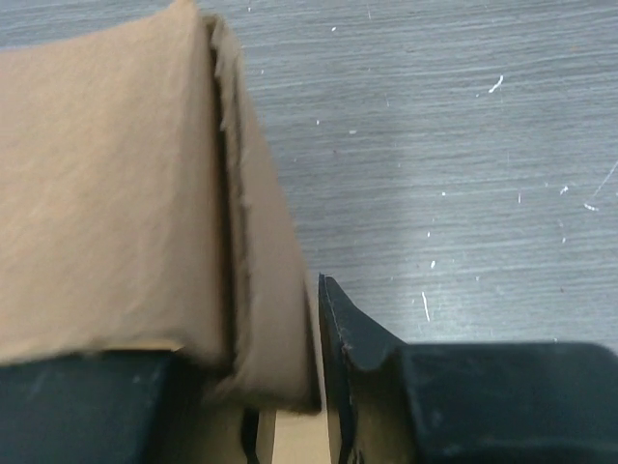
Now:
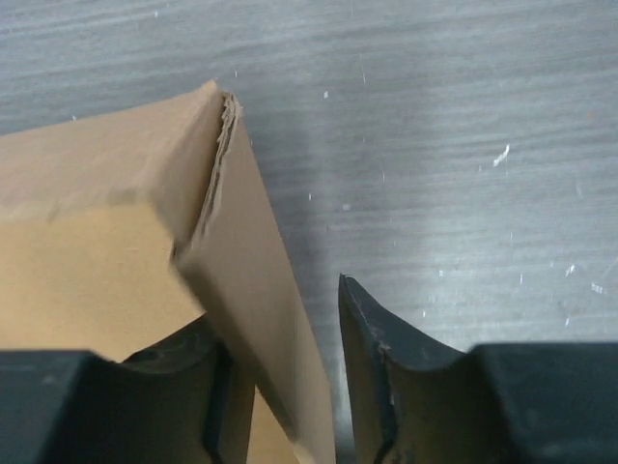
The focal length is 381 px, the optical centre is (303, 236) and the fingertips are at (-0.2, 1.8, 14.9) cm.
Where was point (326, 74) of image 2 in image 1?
[334, 11]
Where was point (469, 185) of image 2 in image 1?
[468, 111]
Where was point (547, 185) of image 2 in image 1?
[539, 112]
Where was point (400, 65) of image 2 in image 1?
[402, 4]
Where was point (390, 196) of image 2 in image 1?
[394, 122]
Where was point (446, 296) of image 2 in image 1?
[449, 217]
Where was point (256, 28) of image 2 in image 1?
out of view
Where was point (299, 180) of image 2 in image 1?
[307, 106]
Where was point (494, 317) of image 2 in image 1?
[496, 237]
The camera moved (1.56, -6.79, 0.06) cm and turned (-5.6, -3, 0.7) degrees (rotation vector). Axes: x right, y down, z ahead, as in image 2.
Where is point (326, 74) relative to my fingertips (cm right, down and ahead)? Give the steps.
Match in image 1: (334, 11)
Lens distortion: small
Without the rotation = (334, 11) rotated by (5.6, 3, -0.7) degrees = (354, -45)
Shift in y = -45 - 74 = -119 px
Pixels from centre = -45 - 236 = -281 px
Depth = (focal length × move down - pixels from centre × move ahead) / shift = (381 × (-6.79) - (-281) × 0.06) / (-119) = (-2586.99 - (-16.86)) / (-119) = -2570.13 / (-119) = 21.6 cm
Right of the camera = (x - centre x) × depth / focal length = (326 - 303) × 21.6 / 381 = 1.3 cm
Down from the camera = (y - centre y) × depth / focal length = (74 - 236) × 21.6 / 381 = -9.2 cm
Offset = (right, down, depth) - fingertips = (1.3, -9.2, 21.6) - (-0.2, 1.8, 14.9) = (1.5, -11.0, 6.7) cm
Is that point where the fingertips would close? no
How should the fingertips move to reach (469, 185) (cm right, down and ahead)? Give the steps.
Match in image 1: (468, 111)
Lens distortion: small
Without the rotation = (468, 111) rotated by (5.6, 3, -0.7) degrees = (497, 62)
Shift in y = 62 - 185 = -123 px
Pixels from centre = 62 - 236 = -174 px
Depth = (focal length × move down - pixels from centre × move ahead) / shift = (381 × (-6.79) - (-174) × 0.06) / (-123) = (-2586.99 - (-10.44)) / (-123) = -2576.55 / (-123) = 20.9 cm
Right of the camera = (x - centre x) × depth / focal length = (469 - 303) × 20.9 / 381 = 9.1 cm
Down from the camera = (y - centre y) × depth / focal length = (185 - 236) × 20.9 / 381 = -2.8 cm
Offset = (right, down, depth) - fingertips = (9.1, -2.8, 20.9) - (-0.2, 1.8, 14.9) = (9.3, -4.6, 6.0) cm
Is that point where the fingertips would close? no
